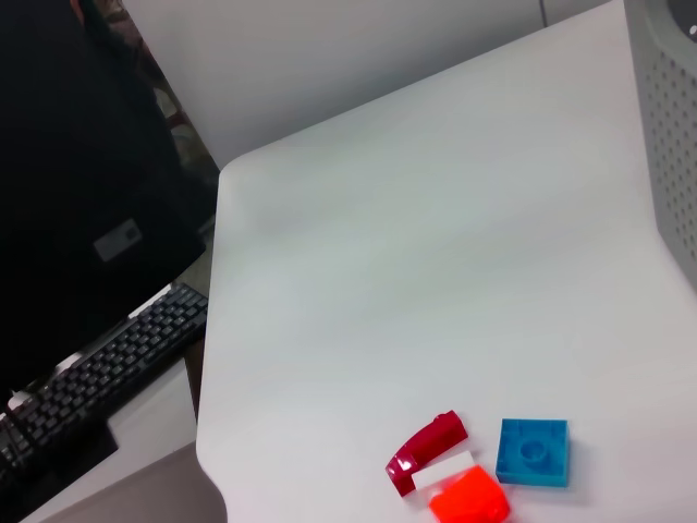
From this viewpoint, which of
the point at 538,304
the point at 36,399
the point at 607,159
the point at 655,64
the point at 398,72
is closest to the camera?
the point at 655,64

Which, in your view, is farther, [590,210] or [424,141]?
[424,141]

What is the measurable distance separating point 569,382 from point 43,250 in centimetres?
55.1

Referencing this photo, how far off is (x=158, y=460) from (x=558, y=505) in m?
0.524

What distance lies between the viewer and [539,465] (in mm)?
314

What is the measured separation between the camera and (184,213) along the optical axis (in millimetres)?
771

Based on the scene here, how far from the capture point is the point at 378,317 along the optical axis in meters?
0.445

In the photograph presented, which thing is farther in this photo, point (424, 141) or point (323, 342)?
point (424, 141)

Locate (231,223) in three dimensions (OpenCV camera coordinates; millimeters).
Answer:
(-116, -38, 618)

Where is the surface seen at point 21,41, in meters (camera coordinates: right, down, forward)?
(-0.294, -0.196, 0.586)

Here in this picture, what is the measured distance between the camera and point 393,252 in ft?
1.620

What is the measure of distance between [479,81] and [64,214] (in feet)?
1.437

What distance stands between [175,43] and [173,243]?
0.741ft

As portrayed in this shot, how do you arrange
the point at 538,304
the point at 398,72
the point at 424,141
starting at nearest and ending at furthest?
the point at 538,304, the point at 424,141, the point at 398,72

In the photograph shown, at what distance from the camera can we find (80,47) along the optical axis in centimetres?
62.0

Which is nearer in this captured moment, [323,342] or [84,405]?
[323,342]

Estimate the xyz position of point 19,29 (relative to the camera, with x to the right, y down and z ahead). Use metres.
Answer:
(-0.293, -0.205, 0.581)

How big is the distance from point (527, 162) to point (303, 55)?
30.6 cm

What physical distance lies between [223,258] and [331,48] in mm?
272

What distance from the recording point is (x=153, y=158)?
71.3cm

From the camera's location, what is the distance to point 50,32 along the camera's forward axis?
1.967 feet

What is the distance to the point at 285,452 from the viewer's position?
1.272 feet

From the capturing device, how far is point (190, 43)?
69.3cm
